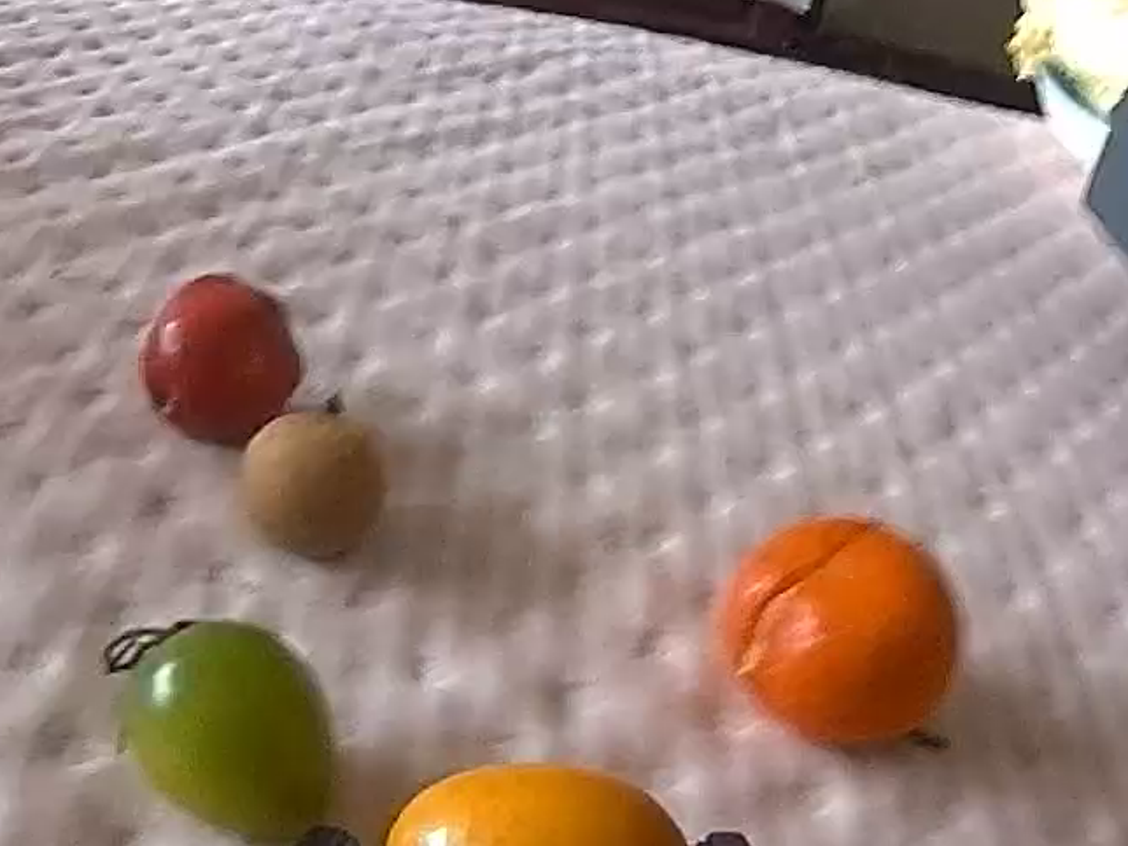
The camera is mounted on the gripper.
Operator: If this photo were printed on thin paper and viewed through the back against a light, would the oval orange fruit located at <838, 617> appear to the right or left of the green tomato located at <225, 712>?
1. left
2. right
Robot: 1
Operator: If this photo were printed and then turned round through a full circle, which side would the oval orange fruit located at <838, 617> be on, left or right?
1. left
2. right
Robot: 2
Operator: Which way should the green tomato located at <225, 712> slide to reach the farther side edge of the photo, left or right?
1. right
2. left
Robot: 1
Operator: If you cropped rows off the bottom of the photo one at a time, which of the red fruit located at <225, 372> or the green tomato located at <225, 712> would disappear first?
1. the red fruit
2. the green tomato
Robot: 2
